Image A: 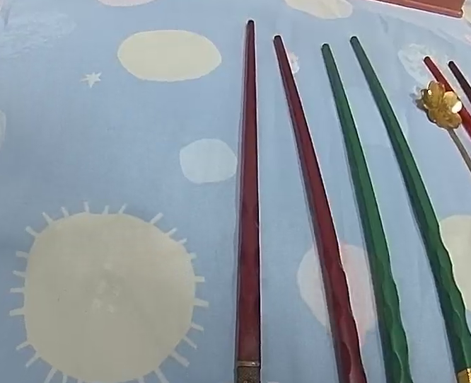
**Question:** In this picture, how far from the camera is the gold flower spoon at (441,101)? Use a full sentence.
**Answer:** The depth of the gold flower spoon at (441,101) is 0.213 m.

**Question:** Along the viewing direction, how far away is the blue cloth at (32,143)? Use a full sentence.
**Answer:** Looking through the camera, the blue cloth at (32,143) is about 0.176 m away.

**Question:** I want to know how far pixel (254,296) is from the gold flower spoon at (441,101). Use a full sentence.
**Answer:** The distance separating pixel (254,296) and the gold flower spoon at (441,101) is roughly 0.152 m.

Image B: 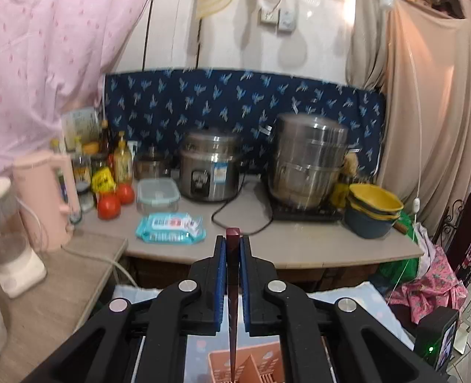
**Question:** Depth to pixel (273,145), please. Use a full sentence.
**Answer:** The estimated depth of pixel (273,145) from the camera is 0.813 m.

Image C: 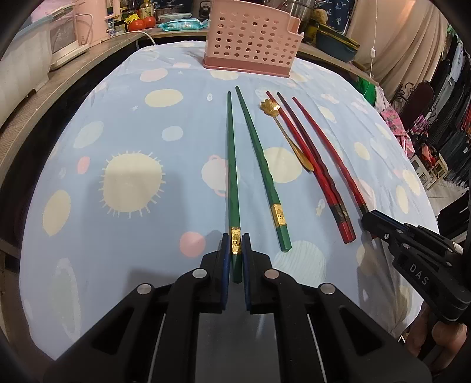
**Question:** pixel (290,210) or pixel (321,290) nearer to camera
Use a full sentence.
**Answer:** Looking at pixel (290,210) and pixel (321,290), the camera sits closer to pixel (321,290).

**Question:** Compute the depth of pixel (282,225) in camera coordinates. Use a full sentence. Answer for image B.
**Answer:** Pixel (282,225) has a depth from the camera of 0.790 m.

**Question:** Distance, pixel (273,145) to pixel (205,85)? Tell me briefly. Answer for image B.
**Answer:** Straight-line distance, pixel (273,145) to pixel (205,85): 0.436 m.

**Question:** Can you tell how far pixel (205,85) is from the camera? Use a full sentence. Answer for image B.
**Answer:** Along the camera's viewing axis, pixel (205,85) is 0.947 m out.

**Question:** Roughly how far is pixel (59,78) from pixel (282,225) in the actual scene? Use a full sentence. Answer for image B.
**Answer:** From pixel (59,78) to pixel (282,225) it is 1.029 m.

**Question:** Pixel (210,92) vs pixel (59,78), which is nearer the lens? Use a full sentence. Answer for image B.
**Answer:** For pixel (210,92) versus pixel (59,78), closer to the camera is pixel (59,78).

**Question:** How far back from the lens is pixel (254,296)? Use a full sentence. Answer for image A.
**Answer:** The depth of pixel (254,296) is 0.141 m.

